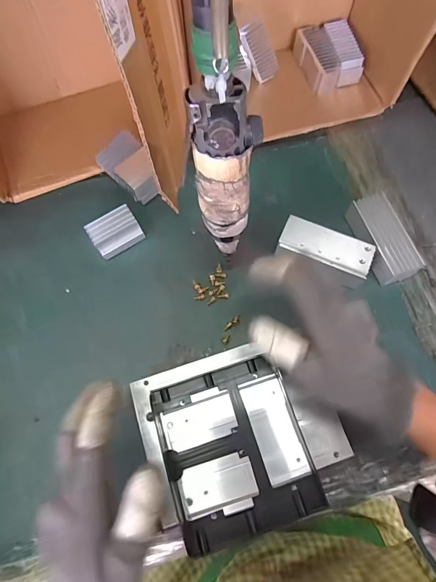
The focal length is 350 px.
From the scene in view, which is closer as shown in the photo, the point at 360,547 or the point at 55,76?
the point at 360,547

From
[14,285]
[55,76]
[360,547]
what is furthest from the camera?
[55,76]

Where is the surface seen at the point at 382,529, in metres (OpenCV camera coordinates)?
(0.194, 0.281, 0.412)

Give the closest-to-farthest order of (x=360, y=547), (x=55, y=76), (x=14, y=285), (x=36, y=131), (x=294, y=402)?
(x=294, y=402) < (x=360, y=547) < (x=14, y=285) < (x=55, y=76) < (x=36, y=131)

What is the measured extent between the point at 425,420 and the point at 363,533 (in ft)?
0.77

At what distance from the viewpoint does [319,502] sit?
0.25 meters

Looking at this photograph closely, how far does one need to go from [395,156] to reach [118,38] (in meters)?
0.38

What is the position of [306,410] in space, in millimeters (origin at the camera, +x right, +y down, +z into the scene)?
(79, 106, 309)

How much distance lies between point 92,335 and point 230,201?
0.722ft

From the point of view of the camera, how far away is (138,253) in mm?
419

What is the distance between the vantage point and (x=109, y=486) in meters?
0.22

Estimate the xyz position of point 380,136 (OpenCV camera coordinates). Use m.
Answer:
(0.223, -0.212, 0.479)

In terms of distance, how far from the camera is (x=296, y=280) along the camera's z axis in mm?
264

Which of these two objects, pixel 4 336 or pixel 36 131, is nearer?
pixel 4 336

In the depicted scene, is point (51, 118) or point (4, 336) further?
point (51, 118)

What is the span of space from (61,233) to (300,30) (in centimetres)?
44.2

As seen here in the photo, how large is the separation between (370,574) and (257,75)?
1.889 ft

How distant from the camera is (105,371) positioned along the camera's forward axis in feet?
1.22

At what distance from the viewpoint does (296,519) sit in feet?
0.82

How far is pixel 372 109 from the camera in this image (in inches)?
19.70

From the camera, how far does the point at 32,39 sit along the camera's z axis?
43.2 centimetres

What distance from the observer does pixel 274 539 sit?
370 mm

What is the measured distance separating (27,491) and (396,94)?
0.64 meters
